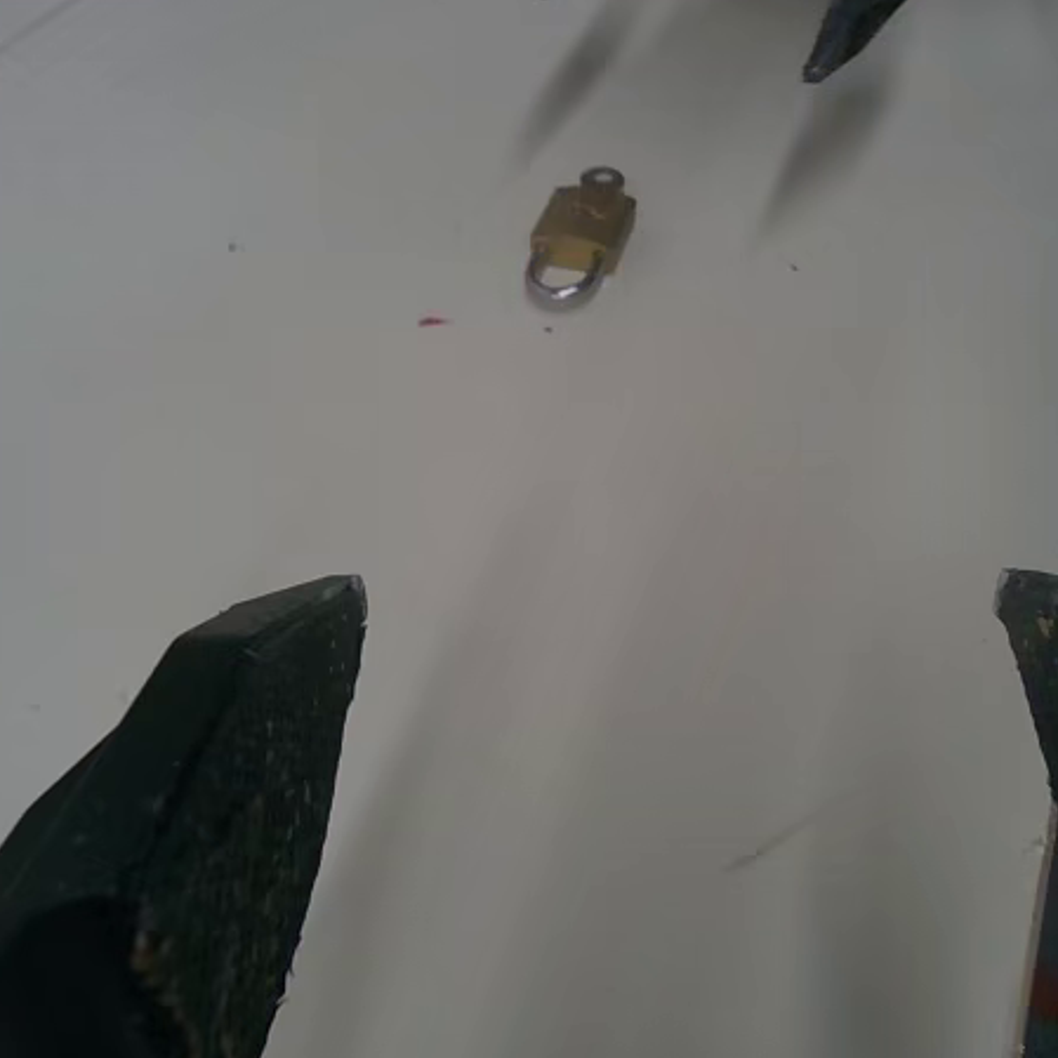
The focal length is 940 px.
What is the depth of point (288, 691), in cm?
8.0
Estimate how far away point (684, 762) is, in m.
0.166
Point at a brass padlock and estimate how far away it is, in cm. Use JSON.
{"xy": [583, 232], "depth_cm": 23.6}
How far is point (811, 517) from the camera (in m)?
0.194
